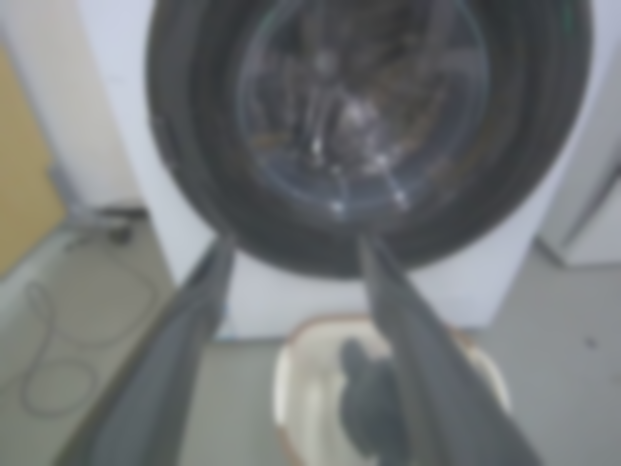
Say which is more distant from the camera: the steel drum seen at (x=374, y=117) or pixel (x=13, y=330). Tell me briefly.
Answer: Pixel (x=13, y=330), it's more distant.
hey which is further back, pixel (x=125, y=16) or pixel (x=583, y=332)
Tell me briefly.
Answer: Farther: pixel (x=583, y=332)
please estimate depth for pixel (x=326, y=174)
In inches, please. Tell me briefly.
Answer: 19.3 in or so.
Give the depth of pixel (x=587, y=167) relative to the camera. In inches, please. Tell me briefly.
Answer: 28.7 in, roughly.
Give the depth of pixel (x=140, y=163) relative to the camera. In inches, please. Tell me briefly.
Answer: Approximately 16.7 in.
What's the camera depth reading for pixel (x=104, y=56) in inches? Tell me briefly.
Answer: About 13.5 in from the camera.
